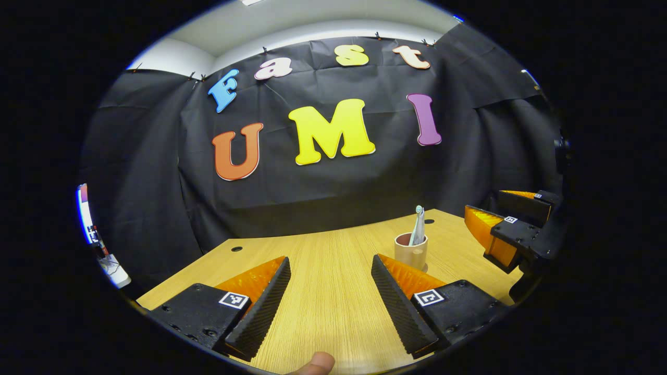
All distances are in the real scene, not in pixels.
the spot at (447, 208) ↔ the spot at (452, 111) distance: 0.58 m.
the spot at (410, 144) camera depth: 0.66 m.
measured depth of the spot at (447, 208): 0.70 m.
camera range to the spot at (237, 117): 0.66 m.
